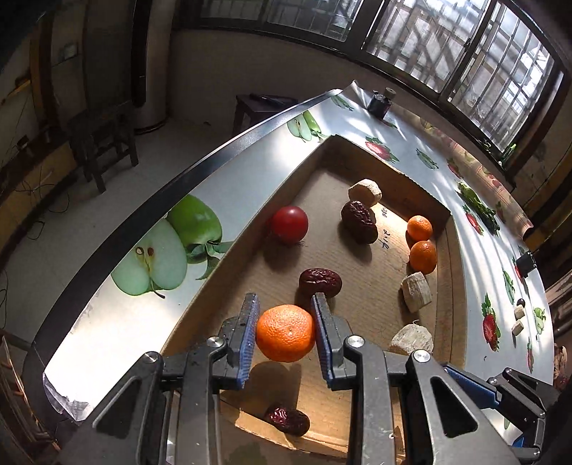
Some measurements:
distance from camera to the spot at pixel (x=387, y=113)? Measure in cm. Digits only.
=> 56.0
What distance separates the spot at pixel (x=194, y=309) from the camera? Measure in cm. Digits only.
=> 10.4
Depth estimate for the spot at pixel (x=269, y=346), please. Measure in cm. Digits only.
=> 9.7
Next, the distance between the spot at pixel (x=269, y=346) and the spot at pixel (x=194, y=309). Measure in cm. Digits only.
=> 4.3
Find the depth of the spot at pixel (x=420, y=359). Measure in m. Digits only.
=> 0.061
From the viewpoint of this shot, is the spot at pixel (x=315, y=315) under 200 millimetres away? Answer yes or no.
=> Yes.
